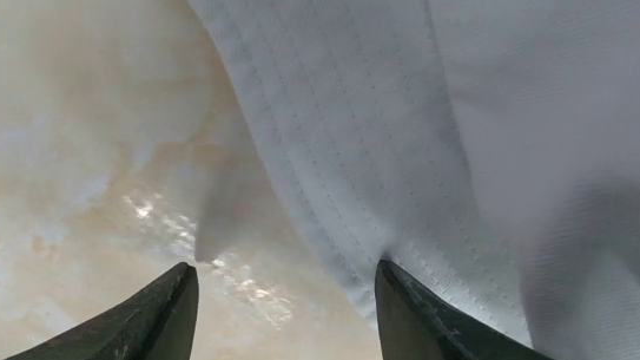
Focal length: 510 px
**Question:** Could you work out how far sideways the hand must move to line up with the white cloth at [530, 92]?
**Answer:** 5.7cm to the right.

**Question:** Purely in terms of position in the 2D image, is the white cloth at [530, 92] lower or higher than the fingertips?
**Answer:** Higher.

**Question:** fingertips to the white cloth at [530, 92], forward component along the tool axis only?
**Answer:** Approx. 1.3cm.

